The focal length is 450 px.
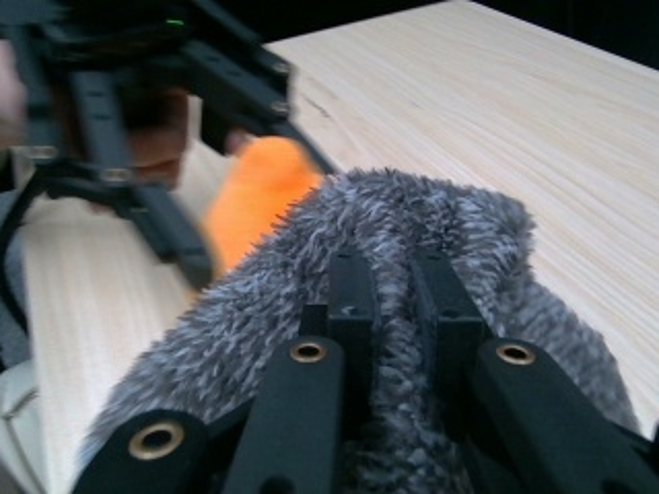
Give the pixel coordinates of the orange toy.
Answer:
(258, 194)

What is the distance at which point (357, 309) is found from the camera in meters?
0.07

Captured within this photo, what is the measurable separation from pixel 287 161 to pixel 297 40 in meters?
0.48

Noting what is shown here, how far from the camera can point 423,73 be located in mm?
477

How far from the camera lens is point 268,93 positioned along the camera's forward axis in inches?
7.08

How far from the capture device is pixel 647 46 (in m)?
1.36

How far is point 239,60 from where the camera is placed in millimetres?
193

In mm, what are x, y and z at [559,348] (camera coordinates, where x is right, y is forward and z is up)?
(50, 96, -22)

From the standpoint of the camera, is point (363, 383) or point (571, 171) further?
point (571, 171)

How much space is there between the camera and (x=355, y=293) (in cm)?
7.9

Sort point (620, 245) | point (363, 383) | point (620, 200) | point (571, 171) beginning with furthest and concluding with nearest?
1. point (571, 171)
2. point (620, 200)
3. point (620, 245)
4. point (363, 383)

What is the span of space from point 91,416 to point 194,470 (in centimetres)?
20.3

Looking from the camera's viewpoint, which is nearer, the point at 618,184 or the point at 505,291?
the point at 505,291

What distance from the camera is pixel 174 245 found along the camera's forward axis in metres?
0.14

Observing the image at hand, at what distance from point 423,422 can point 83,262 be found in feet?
0.94

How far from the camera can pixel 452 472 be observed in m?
0.07

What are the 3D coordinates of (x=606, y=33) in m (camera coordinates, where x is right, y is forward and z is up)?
(0.858, 1.357, 0.661)

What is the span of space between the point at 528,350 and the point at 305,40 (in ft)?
1.87
